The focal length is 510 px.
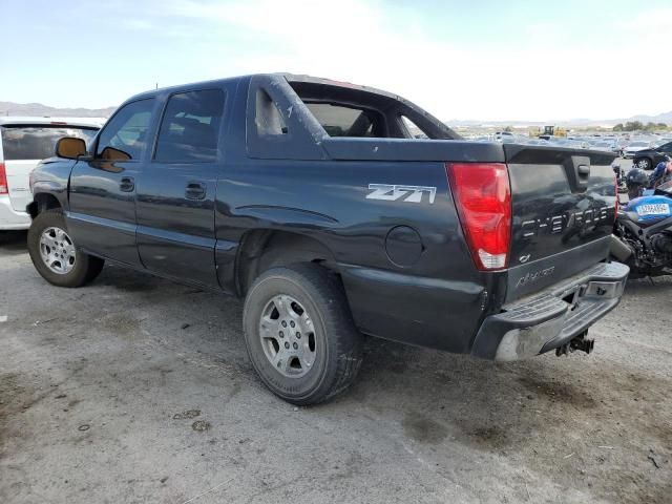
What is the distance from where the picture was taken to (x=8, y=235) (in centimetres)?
788

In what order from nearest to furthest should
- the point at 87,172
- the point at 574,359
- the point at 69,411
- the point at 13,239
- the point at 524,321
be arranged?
the point at 524,321, the point at 69,411, the point at 574,359, the point at 87,172, the point at 13,239

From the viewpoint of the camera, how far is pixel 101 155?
4.30 metres

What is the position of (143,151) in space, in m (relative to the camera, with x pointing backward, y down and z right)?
(-3.86, -0.76, -1.46)

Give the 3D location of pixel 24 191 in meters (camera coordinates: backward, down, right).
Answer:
(-6.42, -0.76, -3.93)

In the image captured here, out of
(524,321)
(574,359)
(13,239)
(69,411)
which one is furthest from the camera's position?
(13,239)

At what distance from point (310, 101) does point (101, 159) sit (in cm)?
197

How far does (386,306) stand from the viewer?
98.5 inches

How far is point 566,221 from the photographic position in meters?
2.70

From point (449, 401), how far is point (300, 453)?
3.35 feet

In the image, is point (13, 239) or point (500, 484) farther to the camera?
point (13, 239)

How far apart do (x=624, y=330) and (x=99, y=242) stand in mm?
4541

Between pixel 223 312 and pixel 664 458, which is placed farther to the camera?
pixel 223 312

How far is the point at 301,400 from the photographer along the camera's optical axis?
2.91m

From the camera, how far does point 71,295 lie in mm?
4961

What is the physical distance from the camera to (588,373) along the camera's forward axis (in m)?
3.46

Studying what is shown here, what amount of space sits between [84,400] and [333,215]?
73.2 inches

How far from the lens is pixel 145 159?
3.82 metres

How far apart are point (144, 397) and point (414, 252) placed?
1874 mm

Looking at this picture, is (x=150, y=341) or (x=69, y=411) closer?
(x=69, y=411)

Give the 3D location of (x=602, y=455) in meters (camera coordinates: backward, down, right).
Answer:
(-2.54, 1.02, 1.33)

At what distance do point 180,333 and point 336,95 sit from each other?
2.23 meters

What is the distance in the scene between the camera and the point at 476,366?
354 cm
